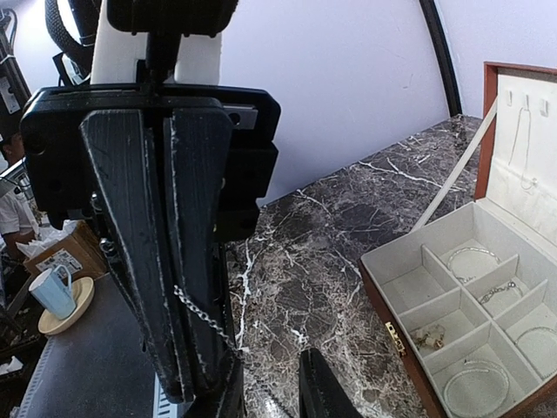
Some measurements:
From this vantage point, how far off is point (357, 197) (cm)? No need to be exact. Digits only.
55
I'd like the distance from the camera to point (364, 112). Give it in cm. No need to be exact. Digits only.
70
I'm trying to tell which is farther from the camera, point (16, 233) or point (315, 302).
point (16, 233)
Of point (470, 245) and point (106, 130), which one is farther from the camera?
point (470, 245)
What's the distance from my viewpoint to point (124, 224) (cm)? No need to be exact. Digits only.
6
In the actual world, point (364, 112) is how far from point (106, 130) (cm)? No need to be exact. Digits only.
72
